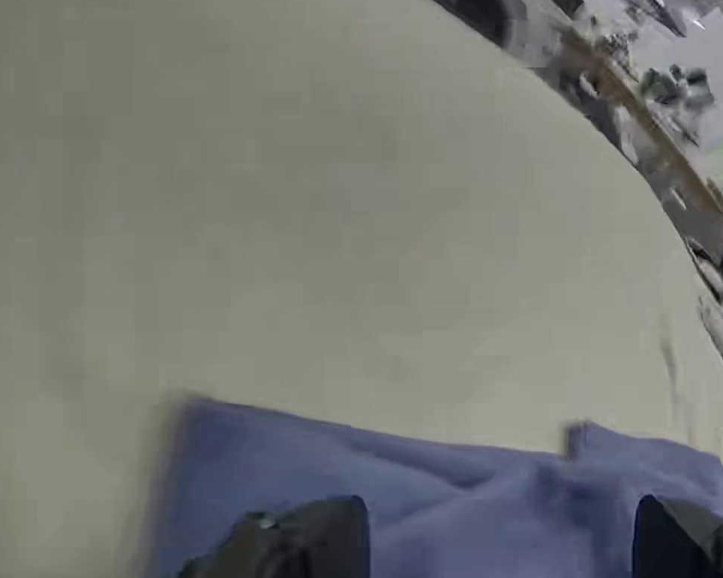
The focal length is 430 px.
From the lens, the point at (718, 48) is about 4185 millimetres away.
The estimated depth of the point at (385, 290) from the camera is 232 millimetres.
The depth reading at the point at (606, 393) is 299 millimetres.
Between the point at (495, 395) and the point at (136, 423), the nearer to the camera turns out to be the point at (136, 423).
